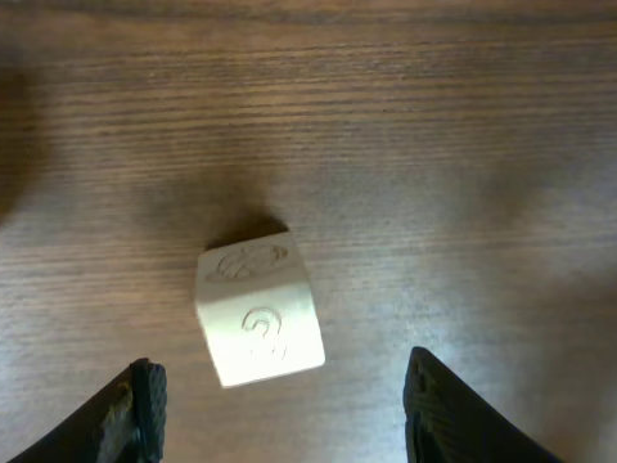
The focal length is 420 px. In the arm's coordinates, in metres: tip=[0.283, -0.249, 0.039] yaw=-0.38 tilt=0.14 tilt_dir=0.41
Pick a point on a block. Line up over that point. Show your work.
Block: at (253, 296)
Spot straight below the gripper: (261, 341)
Gap right in the image ≈ -0.002 m
Gap up in the image ≈ 0.013 m
Image right, in the arm's axes = (cos(yaw), sin(yaw)) = (cos(-0.38), sin(-0.38)) = (0.929, -0.371)
Image up, in the arm's axes = (-sin(yaw), cos(yaw)) = (0.371, 0.929)
Move = gap right × image right + gap up × image up = -0.002 × (0.929, -0.371) + 0.013 × (0.371, 0.929) = (0.003, 0.013) m
New position = tip + move = (0.283, -0.249) + (0.003, 0.013) = (0.286, -0.236) m
Distance to move = √(0.003² + 0.013²) = 0.013 m
Lined up before the move (within 0.02 m)? 0.013 < 0.02, so yes
